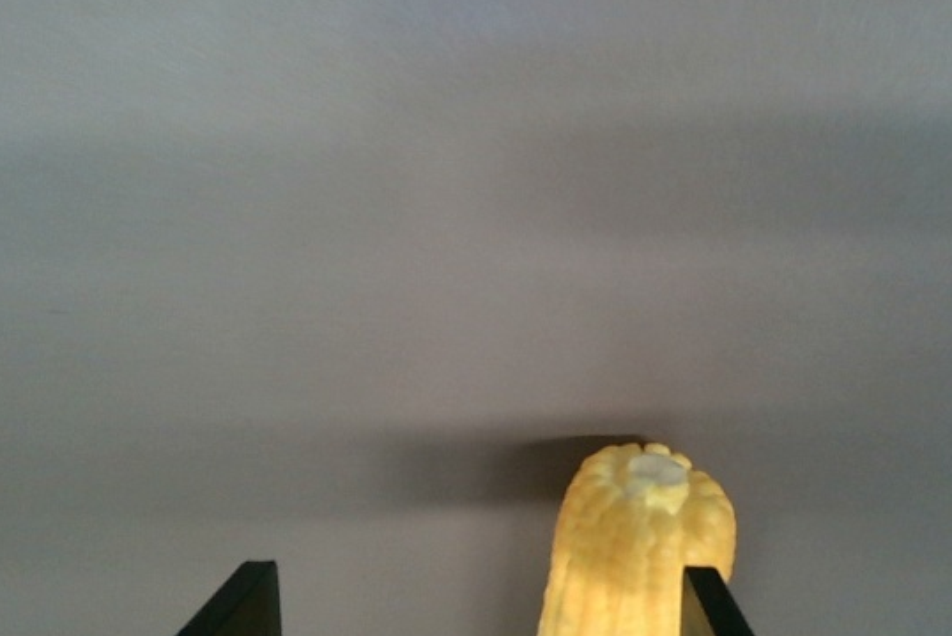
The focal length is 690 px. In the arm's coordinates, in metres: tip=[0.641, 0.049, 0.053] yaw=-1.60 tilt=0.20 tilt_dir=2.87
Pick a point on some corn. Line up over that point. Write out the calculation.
Corn: pixel (632, 604)
Going straight down, the gripper lands at: (503, 468)
Error right in the picture ≈ 0.036 m
Error up in the picture ≈ -0.014 m
Picture right, in the arm's axes = (cos(yaw), sin(yaw)) = (cos(-1.60), sin(-1.60)) = (-0.029, -1.000)
Picture up, in the arm's axes = (-sin(yaw), cos(yaw)) = (1.000, -0.029)
Move = error right × picture right + error up × picture up = 0.036 × (-0.029, -1.000) + (-0.014) × (1.000, -0.029) = (-0.015, -0.036) m
Target = tip + move = (0.641, 0.049) + (-0.015, -0.036) = (0.626, 0.013) m
Distance to move = √((-0.015)² + (-0.036)²) = 0.039 m
Lined up before moving (within 0.02 m)? 0.039 ≥ 0.02, so no
